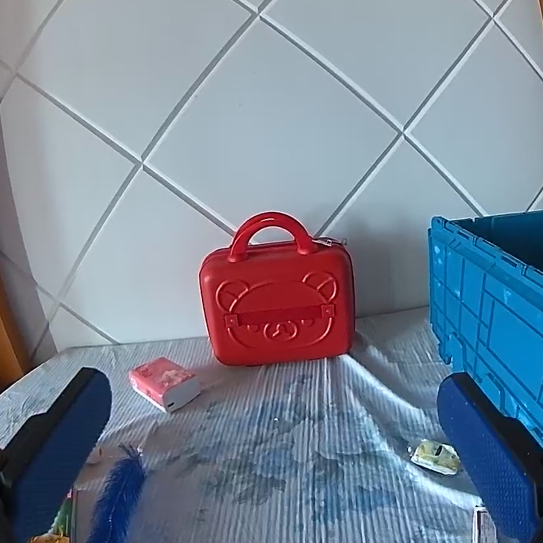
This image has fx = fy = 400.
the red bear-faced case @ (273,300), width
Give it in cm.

My estimate is 28.8 cm.

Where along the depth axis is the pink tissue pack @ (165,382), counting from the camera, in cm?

I'd estimate 70.0 cm.

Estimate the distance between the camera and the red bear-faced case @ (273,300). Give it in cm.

About 74.7 cm from the camera.

